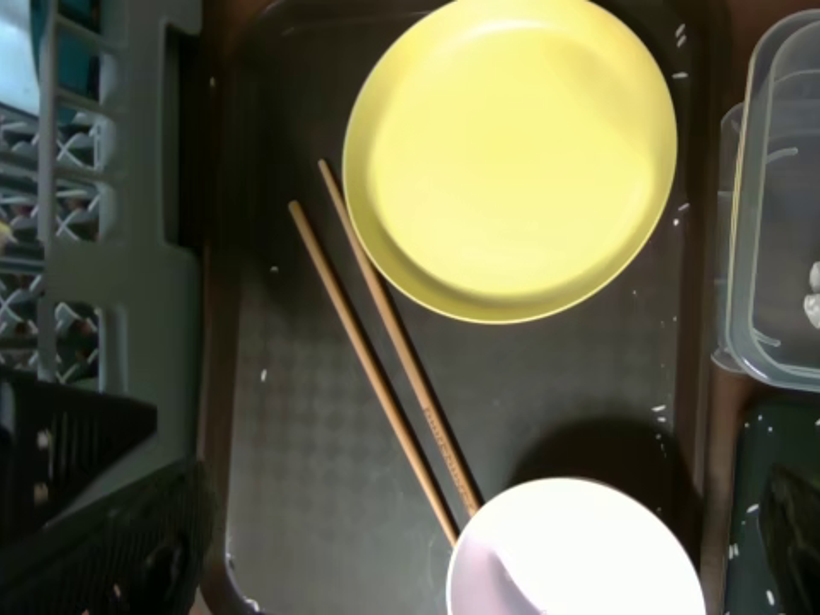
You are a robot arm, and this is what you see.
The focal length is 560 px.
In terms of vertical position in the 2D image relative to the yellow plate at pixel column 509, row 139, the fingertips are further down.
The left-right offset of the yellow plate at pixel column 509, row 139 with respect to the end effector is 15 millimeters to the right.
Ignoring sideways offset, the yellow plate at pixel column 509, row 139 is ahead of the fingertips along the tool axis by 257 millimeters.
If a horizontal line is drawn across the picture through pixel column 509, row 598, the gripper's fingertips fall above it.
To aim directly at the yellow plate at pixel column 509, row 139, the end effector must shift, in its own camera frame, up.
